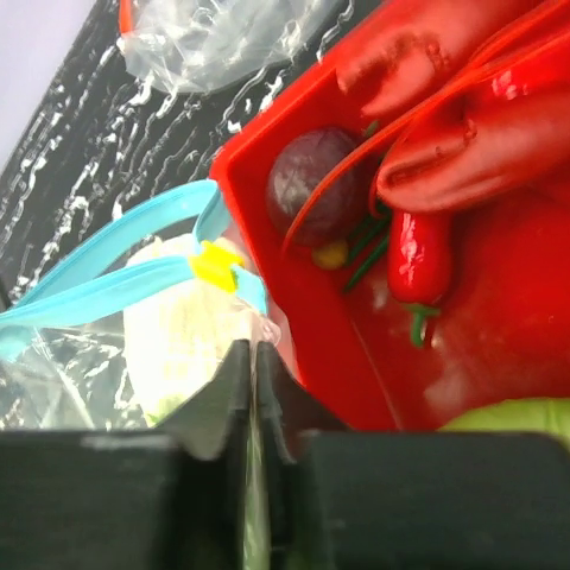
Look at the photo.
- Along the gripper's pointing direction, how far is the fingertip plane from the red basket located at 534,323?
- 4.4 cm
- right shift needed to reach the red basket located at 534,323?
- Yes
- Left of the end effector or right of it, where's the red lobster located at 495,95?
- Right
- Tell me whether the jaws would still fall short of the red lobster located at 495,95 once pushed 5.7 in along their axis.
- No
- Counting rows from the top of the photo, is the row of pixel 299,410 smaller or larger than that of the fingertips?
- Larger
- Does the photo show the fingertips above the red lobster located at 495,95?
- No
